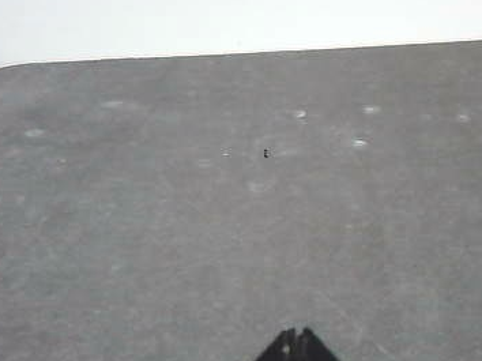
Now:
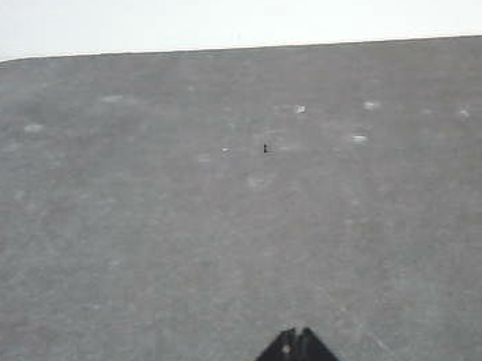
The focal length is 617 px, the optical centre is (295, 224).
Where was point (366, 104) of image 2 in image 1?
[367, 109]
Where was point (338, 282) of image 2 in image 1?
[338, 287]
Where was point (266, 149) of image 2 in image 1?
[266, 154]
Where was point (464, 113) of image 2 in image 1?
[465, 118]
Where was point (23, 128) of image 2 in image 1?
[24, 134]
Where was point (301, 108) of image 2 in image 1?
[301, 113]
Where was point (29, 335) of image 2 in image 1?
[30, 340]
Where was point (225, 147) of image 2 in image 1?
[225, 152]
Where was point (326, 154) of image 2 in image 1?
[326, 159]
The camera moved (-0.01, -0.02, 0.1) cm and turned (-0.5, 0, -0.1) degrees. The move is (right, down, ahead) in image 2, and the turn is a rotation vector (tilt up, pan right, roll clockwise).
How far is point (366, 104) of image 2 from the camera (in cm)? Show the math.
Same point in image 1: (367, 109)
Lens distortion: small
Without the rotation = (367, 109) rotated by (0.5, 0, 0.1) degrees = (367, 104)
Shift in x = 367 − 366 = 1 px, too small to triangulate
Depth ≈ 55.8 cm
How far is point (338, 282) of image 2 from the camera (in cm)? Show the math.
Same point in image 1: (338, 287)
Lens distortion: small
Without the rotation = (338, 287) rotated by (0.5, 0, 0.1) degrees = (338, 282)
Shift in x = 338 − 338 = 0 px, too small to triangulate
Depth ≈ 33.9 cm
